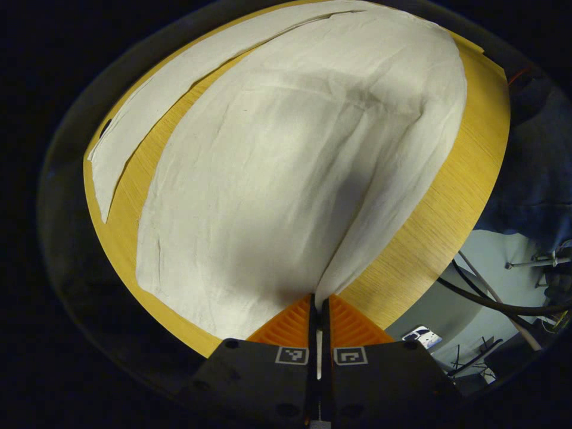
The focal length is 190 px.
Operator: In this picture, how far from the camera is the spot at pixel (211, 110)? I need it in centimetres.
Robot: 15.1
Operator: In this picture, how far from the camera is the spot at pixel (240, 216)? I need it in centimetres.
Robot: 14.7
Operator: In this picture, how far from the camera is the spot at pixel (205, 134)? I need it in centimetres.
Robot: 15.1
Operator: In this picture, how far from the camera is the spot at pixel (366, 257)? I need it in centimetres.
Robot: 12.9
Operator: In this picture, how far from the camera is the spot at pixel (340, 90)? I need it in centimetres.
Robot: 12.5
Operator: In this picture, how far from the camera is the spot at pixel (320, 149)? I need it in centimetres.
Robot: 13.1
Operator: So how far away from us is the spot at pixel (174, 246) in this picture? I need it in centimetres.
Robot: 16.1
Operator: The spot at pixel (340, 90) and the spot at pixel (240, 216): distance? I need it in centimetres.
Robot: 14.6
